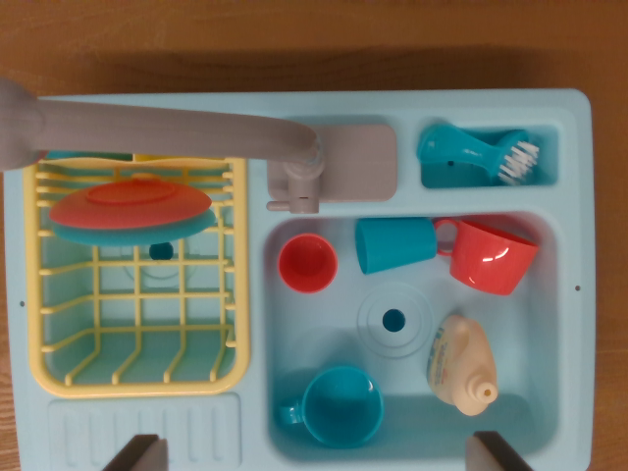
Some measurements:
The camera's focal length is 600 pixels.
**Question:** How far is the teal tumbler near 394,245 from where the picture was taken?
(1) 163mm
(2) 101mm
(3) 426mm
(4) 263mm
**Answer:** 3

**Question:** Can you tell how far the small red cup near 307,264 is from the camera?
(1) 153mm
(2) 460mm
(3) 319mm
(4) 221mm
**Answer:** 2

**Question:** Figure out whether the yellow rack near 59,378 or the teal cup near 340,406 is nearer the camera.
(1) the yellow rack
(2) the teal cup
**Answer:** 1

